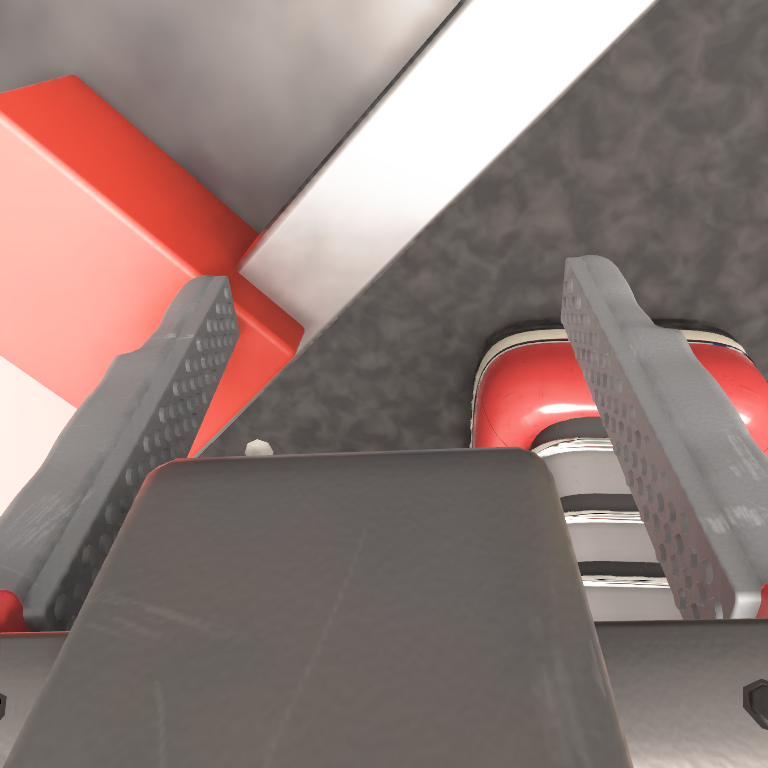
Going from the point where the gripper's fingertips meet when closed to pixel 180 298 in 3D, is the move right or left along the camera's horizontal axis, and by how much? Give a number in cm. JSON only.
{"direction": "left", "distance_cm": 5.0}

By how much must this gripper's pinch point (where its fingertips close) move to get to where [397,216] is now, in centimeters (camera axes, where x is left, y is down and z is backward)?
(0.0, -2.1, -0.3)

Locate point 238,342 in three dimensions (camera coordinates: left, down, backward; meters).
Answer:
(0.038, -0.011, -0.176)

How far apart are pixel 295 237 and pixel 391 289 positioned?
987mm

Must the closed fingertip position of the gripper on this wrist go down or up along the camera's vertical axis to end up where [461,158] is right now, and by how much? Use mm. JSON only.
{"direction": "up", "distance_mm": 32}

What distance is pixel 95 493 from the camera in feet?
0.326

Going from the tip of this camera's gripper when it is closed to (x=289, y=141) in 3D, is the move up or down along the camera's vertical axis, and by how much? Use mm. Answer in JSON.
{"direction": "up", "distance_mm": 48}

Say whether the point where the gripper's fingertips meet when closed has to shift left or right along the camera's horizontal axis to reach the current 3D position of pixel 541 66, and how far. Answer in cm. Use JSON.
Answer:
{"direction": "right", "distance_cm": 3.2}

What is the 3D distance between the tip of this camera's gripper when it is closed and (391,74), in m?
0.063

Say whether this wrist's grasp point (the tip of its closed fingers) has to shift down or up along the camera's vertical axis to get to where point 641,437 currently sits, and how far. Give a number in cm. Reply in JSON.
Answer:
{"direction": "down", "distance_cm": 3.0}

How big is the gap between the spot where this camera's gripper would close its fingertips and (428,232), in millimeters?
958

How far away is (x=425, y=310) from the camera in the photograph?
116.8 centimetres

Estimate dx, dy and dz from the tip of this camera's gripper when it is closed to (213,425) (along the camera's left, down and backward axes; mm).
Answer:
(51, 33, -23)

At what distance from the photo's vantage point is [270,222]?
0.636 feet

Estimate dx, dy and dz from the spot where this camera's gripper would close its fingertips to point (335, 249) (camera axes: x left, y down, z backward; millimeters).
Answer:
(16, -14, -9)

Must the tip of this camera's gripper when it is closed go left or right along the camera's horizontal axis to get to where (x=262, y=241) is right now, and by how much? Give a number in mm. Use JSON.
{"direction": "left", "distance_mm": 35}

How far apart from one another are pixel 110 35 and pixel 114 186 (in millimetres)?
49

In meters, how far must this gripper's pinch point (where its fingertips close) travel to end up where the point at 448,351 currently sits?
1.045

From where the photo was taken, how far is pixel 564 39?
5.77 inches

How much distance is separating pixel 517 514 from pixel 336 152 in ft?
0.451
